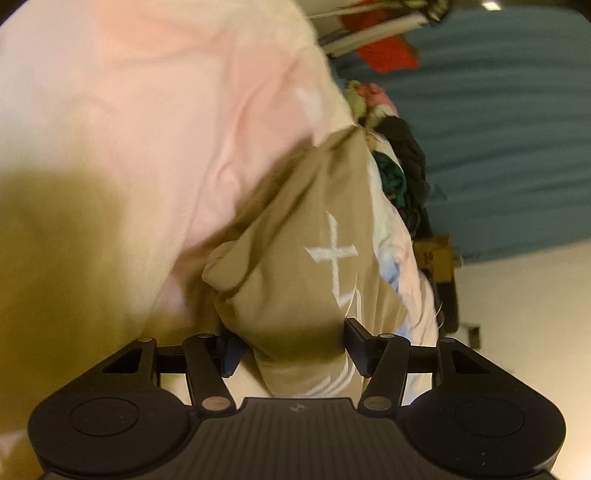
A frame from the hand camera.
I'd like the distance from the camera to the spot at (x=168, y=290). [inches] about 5.0 inches
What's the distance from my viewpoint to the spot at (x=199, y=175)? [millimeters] about 136 millimeters
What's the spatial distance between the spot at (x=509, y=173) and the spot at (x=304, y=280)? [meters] about 1.742 meters
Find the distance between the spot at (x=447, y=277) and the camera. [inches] about 61.5 inches
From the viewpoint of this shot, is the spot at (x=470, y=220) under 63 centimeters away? no
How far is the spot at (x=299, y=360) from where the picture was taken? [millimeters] about 130 millimeters
